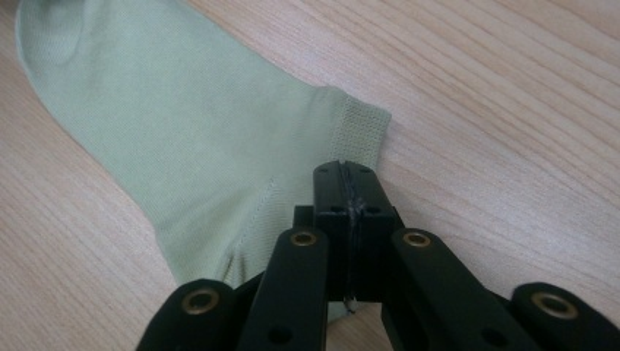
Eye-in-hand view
Operator: distance camera point 225,44
Robot: 13.9 cm from the camera.
Operator: Could you estimate how far the sock at pixel 182,125 is from the camera?
Robot: That's 12.9 cm.
Operator: Need depth of point 313,18 from the camera.
Robot: About 14.0 cm from the camera.
Operator: Estimate depth: point 606,186.
Robot: I'd say 11.2 cm.
Operator: If I'm looking through this camera, how far away is point 250,106?
Robot: It's about 12.9 cm away.
Operator: How far away does point 253,16 sit from the point where this was shot?
Robot: It's 14.2 cm away.
Operator: What's the z-distance of point 67,68 from the camera?
Robot: Around 13.8 cm.
